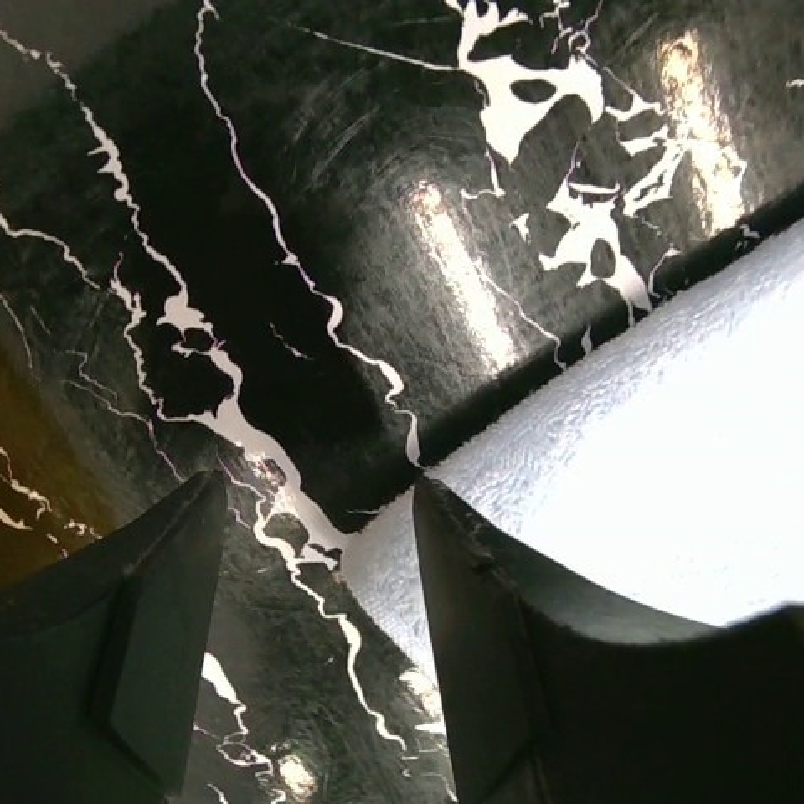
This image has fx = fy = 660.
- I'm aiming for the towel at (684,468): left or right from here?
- right
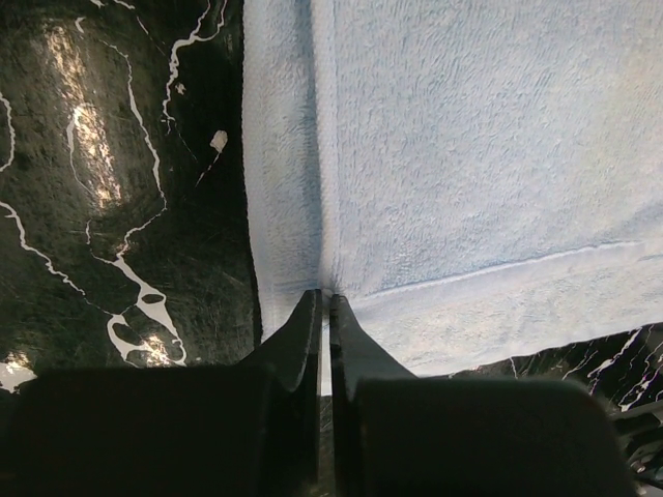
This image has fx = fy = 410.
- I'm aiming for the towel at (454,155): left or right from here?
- right
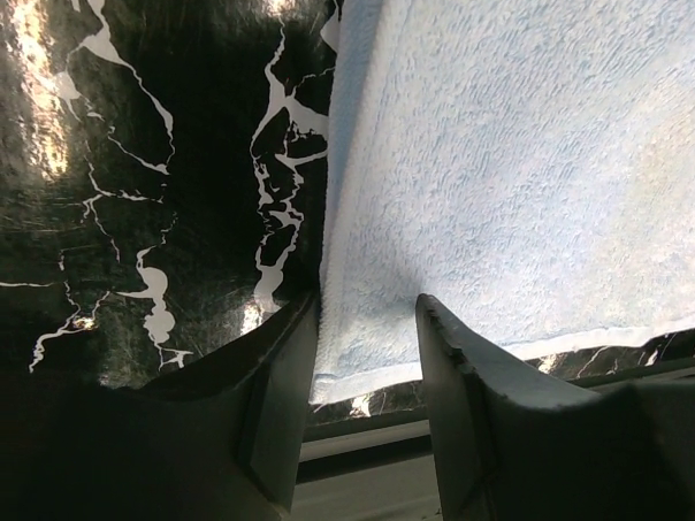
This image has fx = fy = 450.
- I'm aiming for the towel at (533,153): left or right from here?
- right
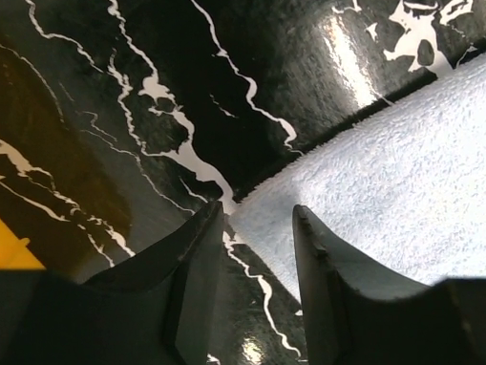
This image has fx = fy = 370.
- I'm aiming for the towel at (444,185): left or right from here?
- right
